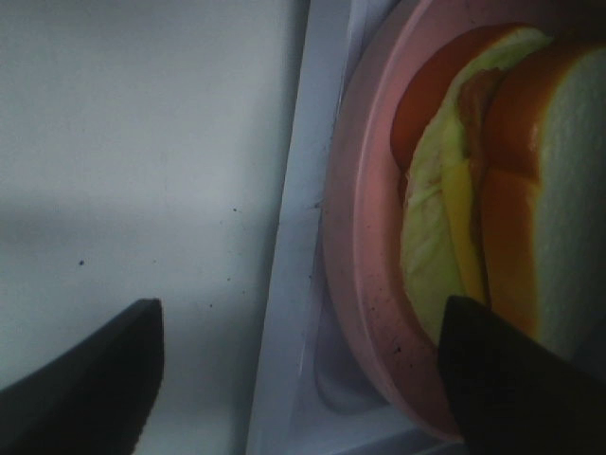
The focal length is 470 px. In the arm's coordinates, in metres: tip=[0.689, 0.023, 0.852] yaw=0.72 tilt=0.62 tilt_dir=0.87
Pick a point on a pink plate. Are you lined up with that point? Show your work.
Pink plate: at (388, 341)
Where the gripper would land, going straight down: (158, 229)
Offset right in the picture ≈ 0.069 m
Offset up in the picture ≈ -0.044 m
Picture right, in the arm's axes = (cos(yaw), sin(yaw)) = (cos(0.72), sin(0.72)) = (0.752, 0.659)
Picture up, in the arm's axes = (-sin(yaw), cos(yaw)) = (-0.659, 0.752)
Move = offset right × picture right + offset up × picture up = 0.069 × (0.752, 0.659) + (-0.044) × (-0.659, 0.752) = (0.081, 0.012) m
New position = tip + move = (0.689, 0.023) + (0.081, 0.012) = (0.770, 0.035) m
Length of the move = √(0.081² + 0.012²) = 0.082 m
Lined up (within 0.02 m)? 0.082 ≥ 0.02, so no
